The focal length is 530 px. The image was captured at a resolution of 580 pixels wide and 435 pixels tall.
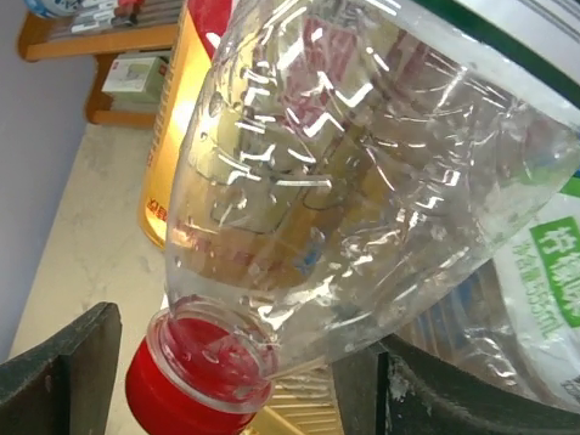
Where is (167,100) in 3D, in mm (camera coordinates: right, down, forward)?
(-36, -34, 152)

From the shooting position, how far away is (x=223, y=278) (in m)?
0.107

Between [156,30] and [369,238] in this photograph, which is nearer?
[369,238]

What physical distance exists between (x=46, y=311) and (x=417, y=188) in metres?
0.850

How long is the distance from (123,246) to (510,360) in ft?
2.284

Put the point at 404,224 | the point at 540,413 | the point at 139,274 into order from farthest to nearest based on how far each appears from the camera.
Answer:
the point at 139,274, the point at 404,224, the point at 540,413

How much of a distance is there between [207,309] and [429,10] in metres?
0.067

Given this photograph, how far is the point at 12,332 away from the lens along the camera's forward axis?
2.907 feet

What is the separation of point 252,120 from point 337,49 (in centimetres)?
2.0

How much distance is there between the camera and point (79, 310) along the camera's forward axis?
76.0 cm

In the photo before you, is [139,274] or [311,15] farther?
[139,274]

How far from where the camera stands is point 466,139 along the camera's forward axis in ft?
0.281

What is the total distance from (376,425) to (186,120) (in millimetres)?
89

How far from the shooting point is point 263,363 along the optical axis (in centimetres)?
10.8

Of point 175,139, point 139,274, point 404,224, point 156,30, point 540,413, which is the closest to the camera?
point 540,413

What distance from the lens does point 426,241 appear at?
0.309 feet

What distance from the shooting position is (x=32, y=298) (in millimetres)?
853

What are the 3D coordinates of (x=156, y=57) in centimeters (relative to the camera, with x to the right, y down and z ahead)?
(-18.7, -22.2, 72.9)

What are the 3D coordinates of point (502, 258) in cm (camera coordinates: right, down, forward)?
(4.1, 0.8, 10.6)

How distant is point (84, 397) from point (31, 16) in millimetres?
781

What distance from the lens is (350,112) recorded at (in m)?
0.091

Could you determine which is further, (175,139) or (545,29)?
(175,139)

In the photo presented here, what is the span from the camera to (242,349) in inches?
4.23
